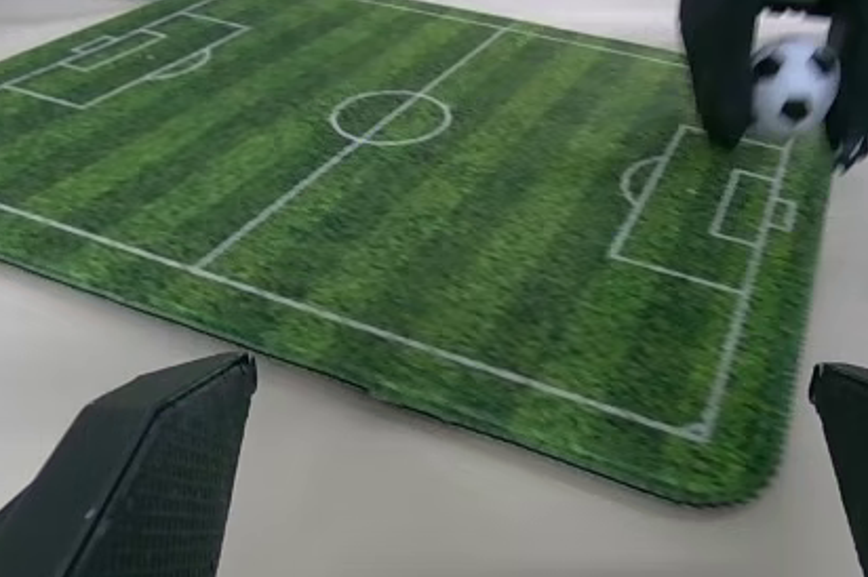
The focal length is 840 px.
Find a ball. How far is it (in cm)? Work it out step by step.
Position in the image: (795, 85)
Opposite edges: (793, 138), (796, 37)
Size in the image = √((796 − 793)² + (138 − 37)²) = 101 px
Real size ≈ 2.3 cm
Depth = focal length × real size ÷ size in the image = 840 × 2.3 ÷ 101 = 19.1 cm
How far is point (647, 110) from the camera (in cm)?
25.5
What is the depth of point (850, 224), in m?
0.213
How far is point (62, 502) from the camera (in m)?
0.066
